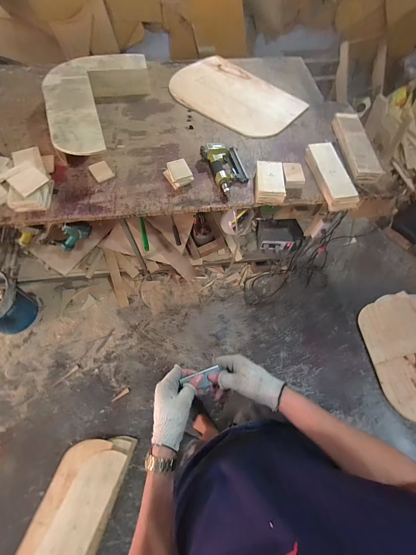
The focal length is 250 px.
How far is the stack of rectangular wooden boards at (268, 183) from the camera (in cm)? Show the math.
Edge pixels: (269, 161), (269, 205)
Physical size ≈ 17.4 cm
Size in pixels = 205 − 161 = 44 px
Distance from the camera = focal length × physical size / size in pixels = 250 × 17.4 / 44 = 98.9 cm
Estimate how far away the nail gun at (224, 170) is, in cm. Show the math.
Edge pixels: (201, 145), (228, 193)
Physical size ≈ 21.9 cm
Size in pixels = √((228 − 201)² + (193 − 145)²) = 55 px
Distance from the camera = focal length × physical size / size in pixels = 250 × 21.9 / 55 = 99.5 cm
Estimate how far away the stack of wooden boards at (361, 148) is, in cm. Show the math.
Edge pixels: (336, 112), (369, 183)
Physical size ≈ 33.2 cm
Size in pixels = √((369 − 336)² + (183 − 112)²) = 78 px
Distance from the camera = focal length × physical size / size in pixels = 250 × 33.2 / 78 = 106.4 cm
